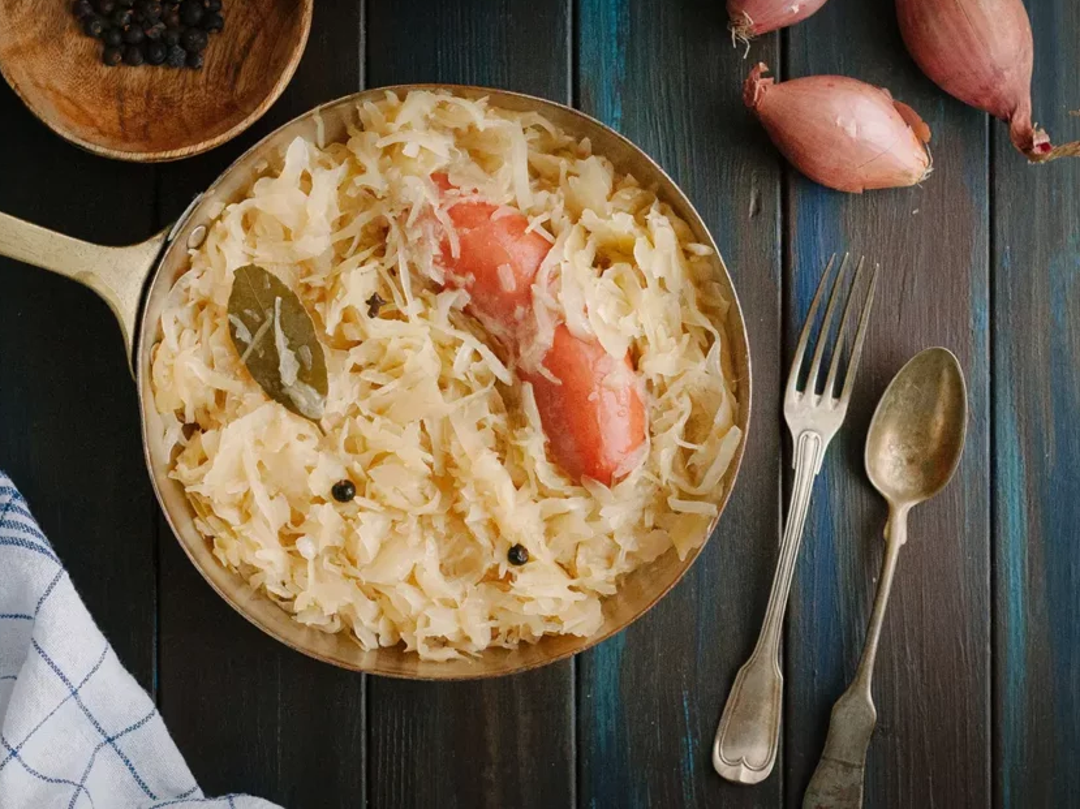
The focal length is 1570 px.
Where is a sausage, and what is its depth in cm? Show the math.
Location: (572, 364)
Endpoints: (439, 175), (625, 473)
Span in the image = √((625 − 439)² + (473 − 175)²) = 351 px
Physical span ≈ 11.8 cm
Depth = focal length × physical span / span in the image = 1570 × 11.8 / 351 = 52.8 cm
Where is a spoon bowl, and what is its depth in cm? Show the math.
Location: (919, 429)
Endpoints: (895, 506), (942, 348)
Span in the image = √((942 − 895)² + (506 − 348)²) = 165 px
Physical span ≈ 5.9 cm
Depth = focal length × physical span / span in the image = 1570 × 5.9 / 165 = 56.1 cm
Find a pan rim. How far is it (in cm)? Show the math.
Location: (373, 654)
Endpoints: (143, 435), (747, 351)
Span in the image = √((747 − 143)² + (435 − 351)²) = 610 px
Physical span ≈ 20.6 cm
Depth = focal length × physical span / span in the image = 1570 × 20.6 / 610 = 53.0 cm
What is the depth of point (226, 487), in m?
0.524
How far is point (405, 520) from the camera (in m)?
0.533
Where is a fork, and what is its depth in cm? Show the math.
Location: (812, 440)
Endpoints: (739, 782), (847, 253)
Span in the image = √((847 − 739)² + (782 − 253)²) = 540 px
Physical span ≈ 19.5 cm
Depth = focal length × physical span / span in the image = 1570 × 19.5 / 540 = 56.7 cm
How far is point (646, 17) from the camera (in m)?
0.571
